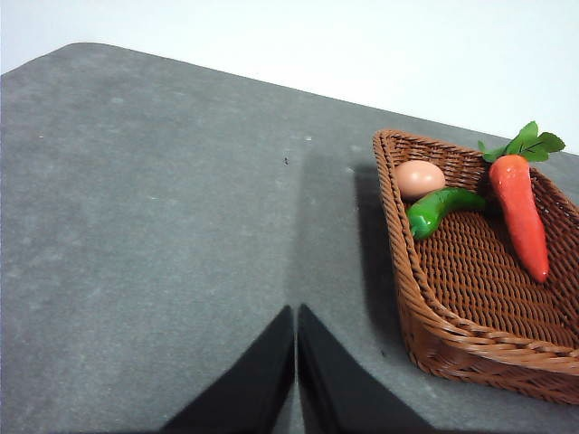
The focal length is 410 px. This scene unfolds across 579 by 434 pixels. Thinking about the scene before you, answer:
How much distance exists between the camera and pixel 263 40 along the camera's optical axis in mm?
657

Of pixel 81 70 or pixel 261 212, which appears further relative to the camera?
pixel 81 70

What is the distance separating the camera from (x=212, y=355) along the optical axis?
0.242 metres

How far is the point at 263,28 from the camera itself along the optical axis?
0.647 meters

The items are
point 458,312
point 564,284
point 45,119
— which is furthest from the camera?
point 45,119

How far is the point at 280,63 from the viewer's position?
0.679m

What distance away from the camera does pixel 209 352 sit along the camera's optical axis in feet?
0.801

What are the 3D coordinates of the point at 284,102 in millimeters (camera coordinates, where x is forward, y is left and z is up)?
(637, 18, 178)

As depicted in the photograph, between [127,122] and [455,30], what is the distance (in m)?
0.510

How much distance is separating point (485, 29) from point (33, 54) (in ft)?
2.370

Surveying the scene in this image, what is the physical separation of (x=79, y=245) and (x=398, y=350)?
0.765 feet

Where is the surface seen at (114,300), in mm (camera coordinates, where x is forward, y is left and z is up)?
(259, 114, -52)

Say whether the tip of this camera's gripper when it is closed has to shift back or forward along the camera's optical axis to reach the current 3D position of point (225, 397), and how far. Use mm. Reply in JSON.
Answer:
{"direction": "back", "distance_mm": 48}

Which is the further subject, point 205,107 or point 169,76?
point 169,76

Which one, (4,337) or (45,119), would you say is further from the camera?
(45,119)

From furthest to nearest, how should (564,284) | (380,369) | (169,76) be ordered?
(169,76) > (564,284) > (380,369)

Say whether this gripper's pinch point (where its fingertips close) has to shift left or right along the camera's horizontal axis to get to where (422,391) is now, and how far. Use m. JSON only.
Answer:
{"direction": "right", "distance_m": 0.078}

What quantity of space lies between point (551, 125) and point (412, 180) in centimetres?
48.2

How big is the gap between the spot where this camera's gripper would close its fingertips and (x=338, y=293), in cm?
19.3

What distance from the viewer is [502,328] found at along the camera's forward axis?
1.003ft

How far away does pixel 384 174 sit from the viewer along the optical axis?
358mm

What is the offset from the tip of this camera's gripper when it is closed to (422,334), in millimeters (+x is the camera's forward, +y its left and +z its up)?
(116, -72, -38)

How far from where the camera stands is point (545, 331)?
12.41 inches

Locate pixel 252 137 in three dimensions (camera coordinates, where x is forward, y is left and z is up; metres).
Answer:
(0.503, 0.053, 0.098)

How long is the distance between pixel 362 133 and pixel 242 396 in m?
0.564

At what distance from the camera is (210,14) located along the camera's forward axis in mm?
637

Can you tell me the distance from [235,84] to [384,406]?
0.641m
